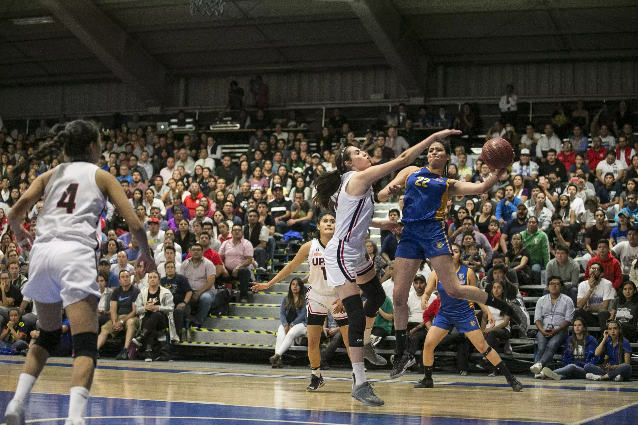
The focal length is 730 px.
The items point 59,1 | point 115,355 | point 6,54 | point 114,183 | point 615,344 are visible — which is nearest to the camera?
point 114,183

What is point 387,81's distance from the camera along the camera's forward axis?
2192cm

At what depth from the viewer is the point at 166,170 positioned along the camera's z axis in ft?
57.2

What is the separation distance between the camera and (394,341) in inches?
438

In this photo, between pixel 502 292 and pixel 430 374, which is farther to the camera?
pixel 502 292

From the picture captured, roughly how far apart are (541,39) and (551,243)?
350 inches

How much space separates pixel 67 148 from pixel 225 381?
13.9ft

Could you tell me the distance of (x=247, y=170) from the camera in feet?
54.9

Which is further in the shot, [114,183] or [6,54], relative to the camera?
[6,54]

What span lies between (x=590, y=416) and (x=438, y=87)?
17116mm

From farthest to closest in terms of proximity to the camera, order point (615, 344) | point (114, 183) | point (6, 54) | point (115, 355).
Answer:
1. point (6, 54)
2. point (115, 355)
3. point (615, 344)
4. point (114, 183)

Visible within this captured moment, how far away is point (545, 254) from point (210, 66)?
14.4m

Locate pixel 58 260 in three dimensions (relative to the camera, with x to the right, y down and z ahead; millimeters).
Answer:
(-1333, 248, 3752)

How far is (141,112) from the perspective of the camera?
23688 mm

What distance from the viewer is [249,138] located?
20625 mm

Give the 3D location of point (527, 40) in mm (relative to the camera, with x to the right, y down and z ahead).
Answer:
(5538, -4577, 19453)

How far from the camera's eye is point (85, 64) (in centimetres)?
2375

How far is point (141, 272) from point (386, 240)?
6.98m

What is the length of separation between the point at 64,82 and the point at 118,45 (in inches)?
220

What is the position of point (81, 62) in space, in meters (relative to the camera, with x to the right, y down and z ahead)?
(-7.65, -4.84, 23.62)

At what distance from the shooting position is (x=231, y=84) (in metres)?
21.5

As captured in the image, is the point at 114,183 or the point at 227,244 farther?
the point at 227,244

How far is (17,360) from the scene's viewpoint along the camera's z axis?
10.1 m
